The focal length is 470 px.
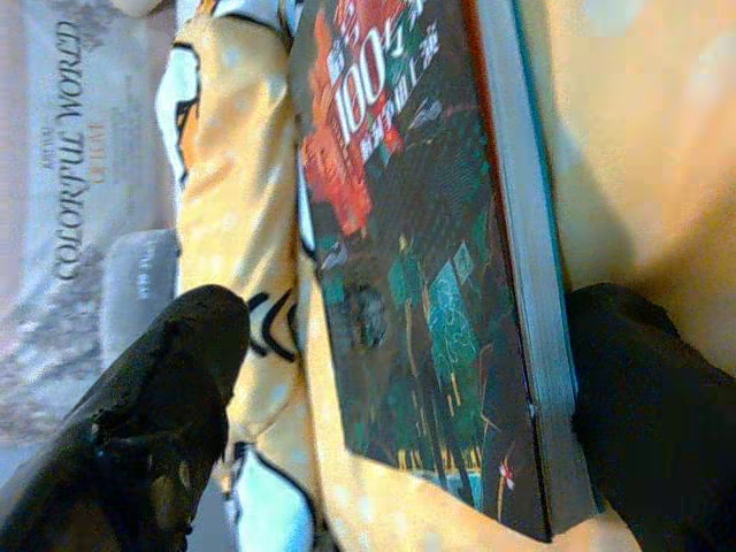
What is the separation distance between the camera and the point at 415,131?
11.4 cm

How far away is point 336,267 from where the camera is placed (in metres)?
0.195

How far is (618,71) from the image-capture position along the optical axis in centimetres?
8.1

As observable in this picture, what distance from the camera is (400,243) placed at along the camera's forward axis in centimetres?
13.3

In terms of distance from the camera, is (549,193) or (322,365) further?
(322,365)

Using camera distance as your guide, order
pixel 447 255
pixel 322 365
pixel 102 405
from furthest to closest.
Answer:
pixel 322 365 > pixel 447 255 > pixel 102 405

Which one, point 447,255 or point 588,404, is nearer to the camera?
point 588,404

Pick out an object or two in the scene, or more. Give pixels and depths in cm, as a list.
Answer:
- book [427,263]: 11.9 cm

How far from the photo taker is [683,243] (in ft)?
0.260

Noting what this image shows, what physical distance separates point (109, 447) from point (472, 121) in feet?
0.267

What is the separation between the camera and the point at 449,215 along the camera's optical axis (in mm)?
105

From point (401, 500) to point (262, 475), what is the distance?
0.438 ft

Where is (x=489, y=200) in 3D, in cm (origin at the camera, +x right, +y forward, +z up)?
(2.4, 9.1, 1.4)

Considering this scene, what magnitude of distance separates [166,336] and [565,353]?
71 mm

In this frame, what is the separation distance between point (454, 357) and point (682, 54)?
0.237 ft

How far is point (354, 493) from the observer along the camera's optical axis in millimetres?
227

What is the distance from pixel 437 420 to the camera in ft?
0.412

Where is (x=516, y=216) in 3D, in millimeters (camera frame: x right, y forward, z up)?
(28, 88, 10)
